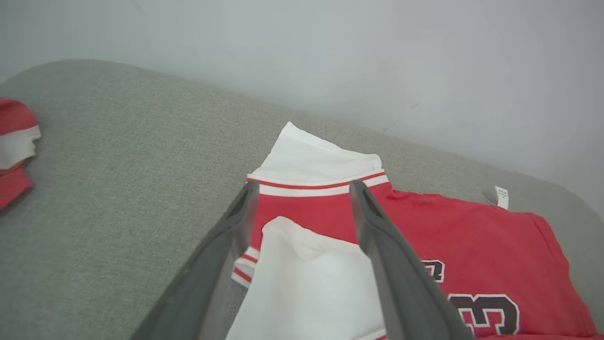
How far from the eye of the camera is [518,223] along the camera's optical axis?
300mm

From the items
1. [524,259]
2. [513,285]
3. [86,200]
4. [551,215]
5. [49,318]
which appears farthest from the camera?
[551,215]

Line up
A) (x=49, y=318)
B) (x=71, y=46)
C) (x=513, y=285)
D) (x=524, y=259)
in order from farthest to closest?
(x=71, y=46)
(x=524, y=259)
(x=513, y=285)
(x=49, y=318)

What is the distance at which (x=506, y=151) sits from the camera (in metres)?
0.557

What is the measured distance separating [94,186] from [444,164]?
0.432m

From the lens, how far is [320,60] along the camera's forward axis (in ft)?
1.417

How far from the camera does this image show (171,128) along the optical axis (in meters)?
0.252

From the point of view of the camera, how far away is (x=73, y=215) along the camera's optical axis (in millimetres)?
173

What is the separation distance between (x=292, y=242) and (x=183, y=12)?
0.422 metres

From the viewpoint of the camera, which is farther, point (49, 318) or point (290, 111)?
point (290, 111)

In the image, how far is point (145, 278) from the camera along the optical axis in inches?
6.29

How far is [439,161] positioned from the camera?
1.185 ft

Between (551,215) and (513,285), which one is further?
(551,215)

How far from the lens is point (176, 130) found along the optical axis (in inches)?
9.89

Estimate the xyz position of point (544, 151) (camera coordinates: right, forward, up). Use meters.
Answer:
(0.600, 0.543, 0.029)

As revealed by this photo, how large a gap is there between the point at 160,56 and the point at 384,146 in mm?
451

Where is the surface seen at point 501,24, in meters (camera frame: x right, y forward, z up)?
(0.327, 0.360, 0.225)

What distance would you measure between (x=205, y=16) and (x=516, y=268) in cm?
56.2

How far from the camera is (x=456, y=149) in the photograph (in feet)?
1.856

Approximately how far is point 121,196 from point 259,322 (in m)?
0.150

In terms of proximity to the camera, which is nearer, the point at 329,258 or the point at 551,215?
the point at 329,258

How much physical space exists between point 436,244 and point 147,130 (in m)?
0.325

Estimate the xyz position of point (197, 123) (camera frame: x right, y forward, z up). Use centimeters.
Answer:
(-11.9, 26.7, 4.6)
